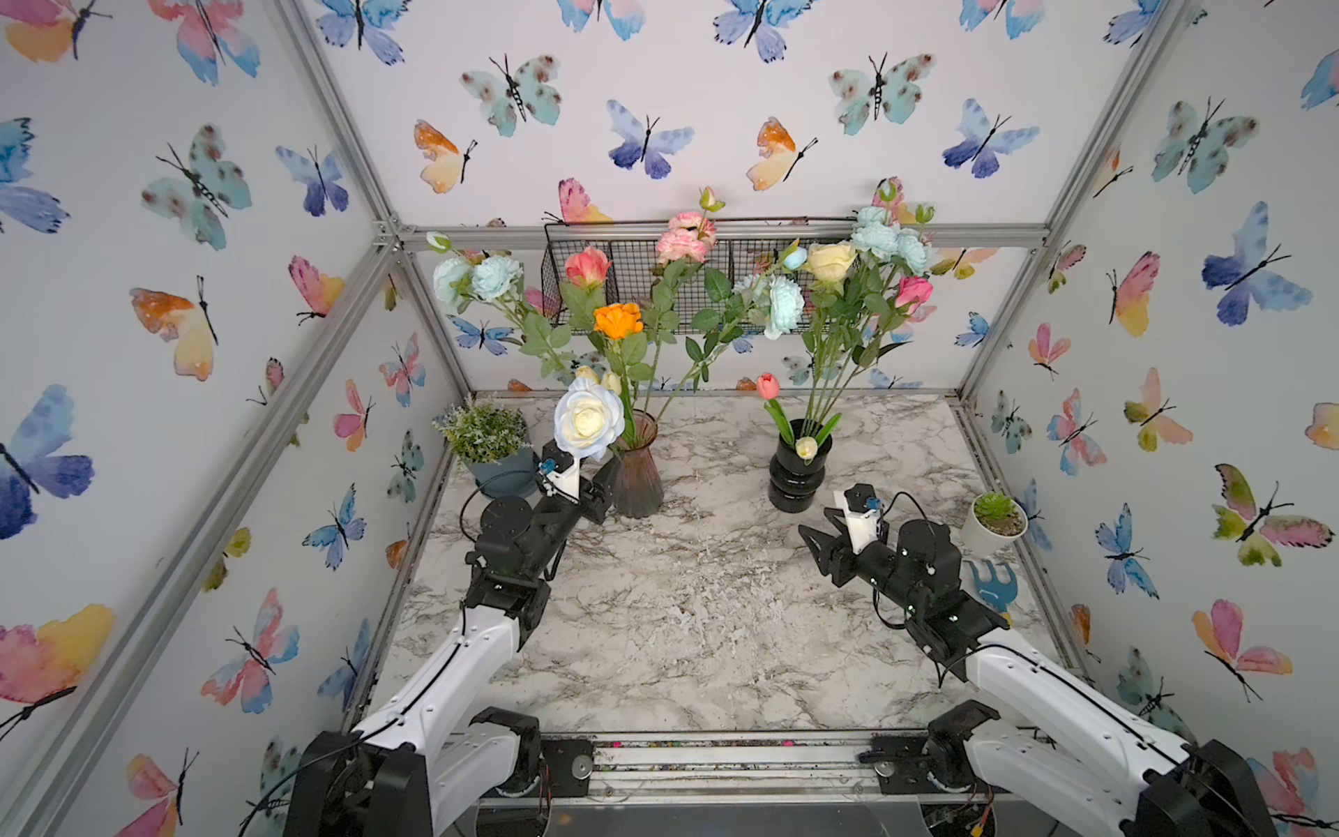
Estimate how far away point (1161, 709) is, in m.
0.753
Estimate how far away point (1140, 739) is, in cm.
44.8
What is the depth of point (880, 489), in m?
1.065
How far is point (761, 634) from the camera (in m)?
0.884
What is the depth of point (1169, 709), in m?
0.739
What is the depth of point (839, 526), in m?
0.801
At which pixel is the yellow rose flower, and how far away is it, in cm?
(828, 262), 78.5 cm
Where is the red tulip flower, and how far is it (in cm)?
(769, 386), 82.3 cm
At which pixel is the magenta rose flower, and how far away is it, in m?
(914, 291), 0.782 m
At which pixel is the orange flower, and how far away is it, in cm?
(618, 320), 81.4 cm
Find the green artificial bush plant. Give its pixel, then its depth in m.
(482, 432), 0.935 m
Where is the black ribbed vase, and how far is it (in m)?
(799, 460), 0.787 m
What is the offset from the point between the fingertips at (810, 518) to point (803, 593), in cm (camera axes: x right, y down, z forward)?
1.5, 14.9, 12.0
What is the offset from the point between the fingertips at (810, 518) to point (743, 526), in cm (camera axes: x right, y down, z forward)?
-8.3, 4.5, 20.1
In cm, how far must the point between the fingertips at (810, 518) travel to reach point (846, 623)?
22.4
